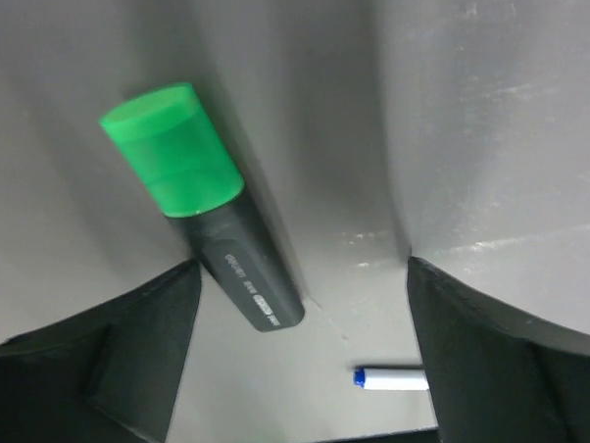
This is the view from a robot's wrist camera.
distance camera the surface at <440, 167>
[m]
Answer:
Its depth is about 0.121 metres.
How far does the camera sit from the surface at <408, 375>, in m?
Answer:
Roughly 0.205 metres from the viewpoint.
The surface at <163, 62>: more than 0.2 metres from the lens or not?
Answer:
No.
how far is the surface at <188, 212> from the surface at <163, 62> in real life
[m]
Answer:
Looks like 0.040 metres.
If I drew a straight line from the surface at <440, 167> to the surface at <408, 375>, how long would it be, in m?
Answer:
Roughly 0.131 metres in a straight line.
From where the camera stands, is the surface at <220, 314> or the surface at <188, 212> closer?
Answer:
the surface at <188, 212>
